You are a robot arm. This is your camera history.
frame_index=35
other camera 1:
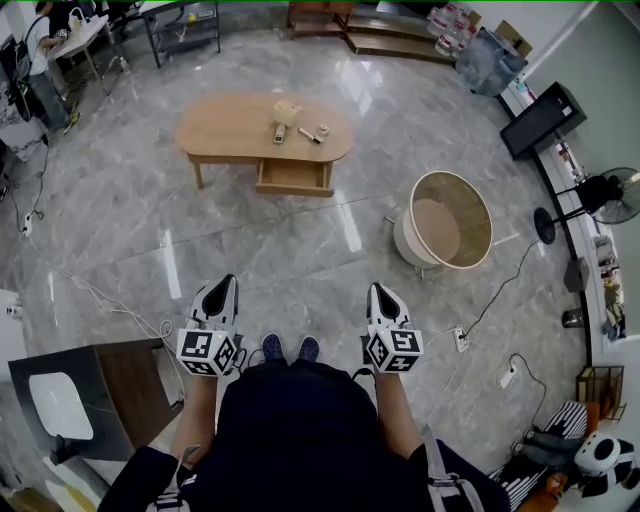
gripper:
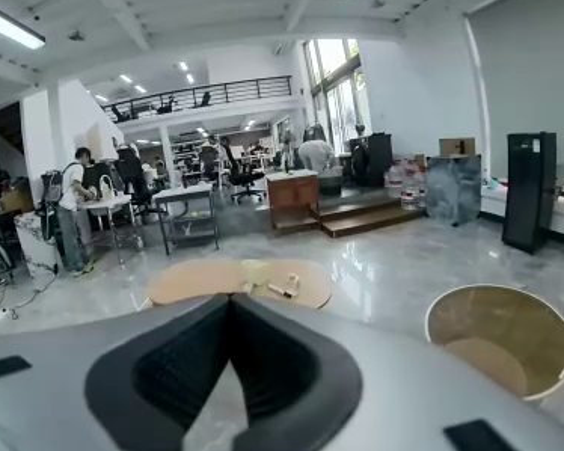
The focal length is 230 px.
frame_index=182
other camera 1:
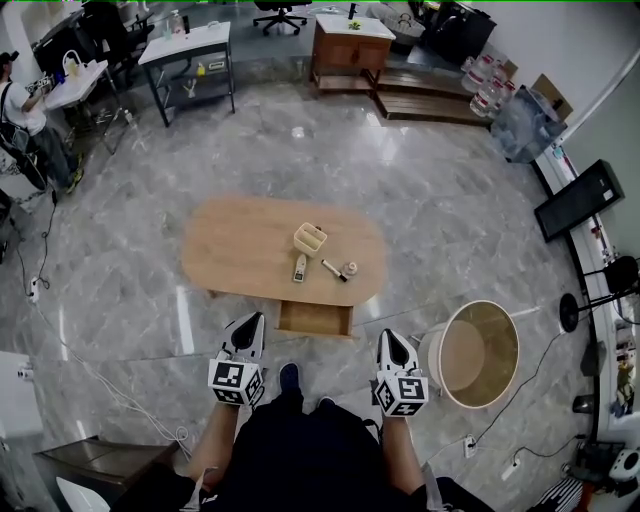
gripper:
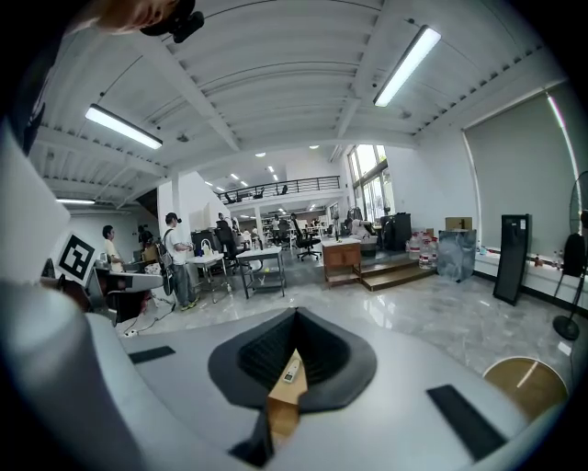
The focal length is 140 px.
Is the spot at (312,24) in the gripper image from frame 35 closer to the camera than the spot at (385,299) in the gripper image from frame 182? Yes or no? no
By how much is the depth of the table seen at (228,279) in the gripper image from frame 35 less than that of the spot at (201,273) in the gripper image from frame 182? 150 cm
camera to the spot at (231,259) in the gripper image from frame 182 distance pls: around 281 cm
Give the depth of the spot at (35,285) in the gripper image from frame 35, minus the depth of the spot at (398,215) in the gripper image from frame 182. -103 cm
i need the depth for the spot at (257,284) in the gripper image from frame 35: around 120 cm
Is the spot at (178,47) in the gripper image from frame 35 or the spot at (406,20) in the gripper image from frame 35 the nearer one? the spot at (178,47) in the gripper image from frame 35
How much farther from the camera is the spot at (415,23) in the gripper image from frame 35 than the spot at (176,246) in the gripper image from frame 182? 65 cm
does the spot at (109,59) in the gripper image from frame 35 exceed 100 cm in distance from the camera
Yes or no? yes
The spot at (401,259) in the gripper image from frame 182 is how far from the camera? around 245 cm
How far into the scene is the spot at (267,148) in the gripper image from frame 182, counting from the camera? around 231 cm
